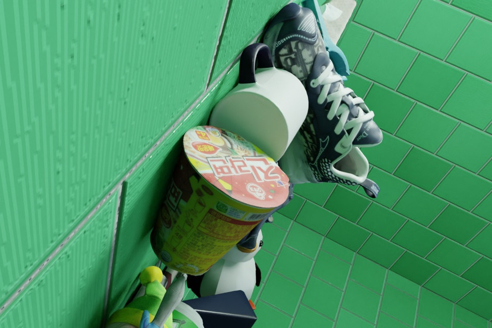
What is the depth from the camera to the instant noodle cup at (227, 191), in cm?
41.5
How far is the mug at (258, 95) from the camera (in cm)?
46.6
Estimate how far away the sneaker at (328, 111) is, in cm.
55.5
